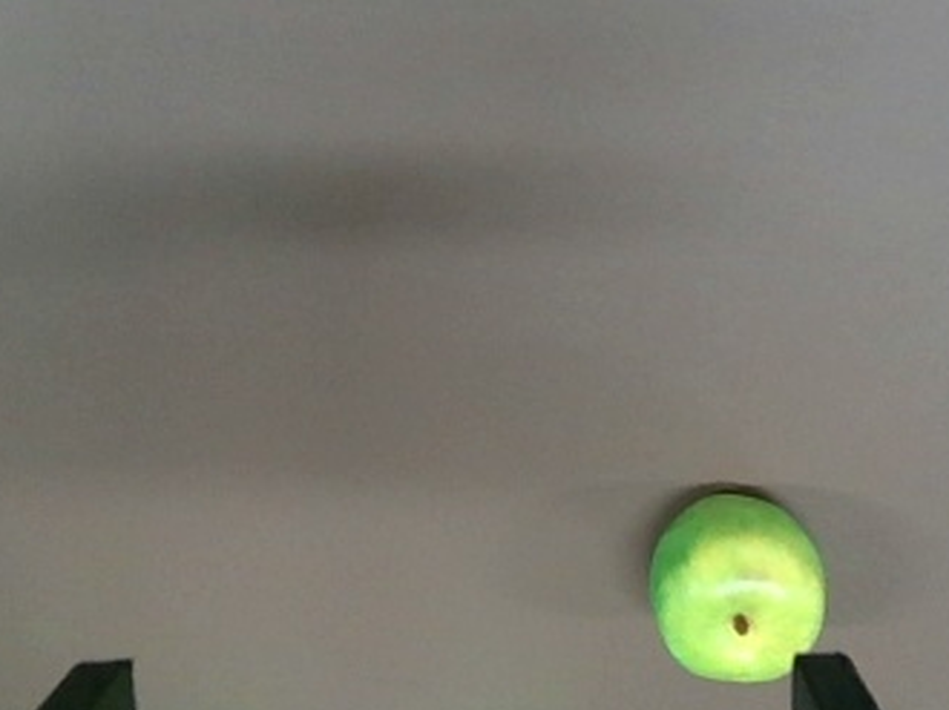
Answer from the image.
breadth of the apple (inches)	3.0
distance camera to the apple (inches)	19.0
